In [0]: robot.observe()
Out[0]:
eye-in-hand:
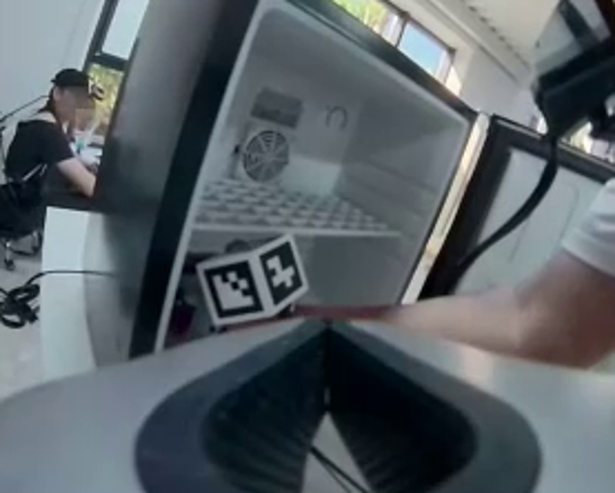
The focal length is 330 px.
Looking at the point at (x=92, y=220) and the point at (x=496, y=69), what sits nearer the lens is the point at (x=92, y=220).
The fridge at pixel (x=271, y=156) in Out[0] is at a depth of 489 mm.
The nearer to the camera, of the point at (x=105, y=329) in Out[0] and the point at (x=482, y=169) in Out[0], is the point at (x=105, y=329) in Out[0].
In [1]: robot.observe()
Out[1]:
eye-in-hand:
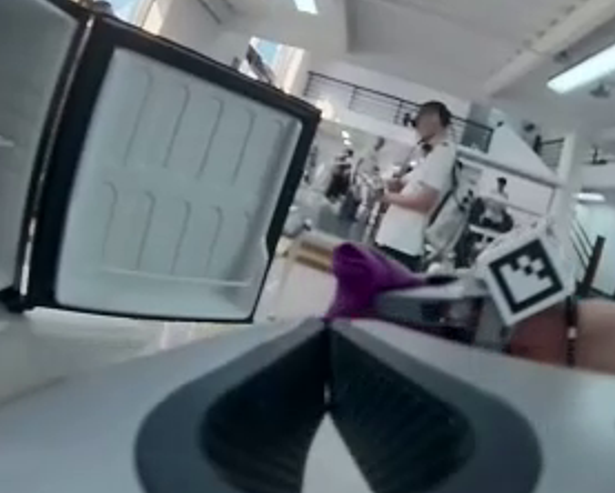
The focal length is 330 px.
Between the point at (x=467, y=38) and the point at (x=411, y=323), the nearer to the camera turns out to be the point at (x=411, y=323).
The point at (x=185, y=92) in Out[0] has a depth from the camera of 206 mm.
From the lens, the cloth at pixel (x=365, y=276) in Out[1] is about 343 mm away.
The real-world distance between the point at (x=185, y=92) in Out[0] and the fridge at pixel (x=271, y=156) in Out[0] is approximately 287 mm.
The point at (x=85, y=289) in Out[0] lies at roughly 477 mm from the camera.
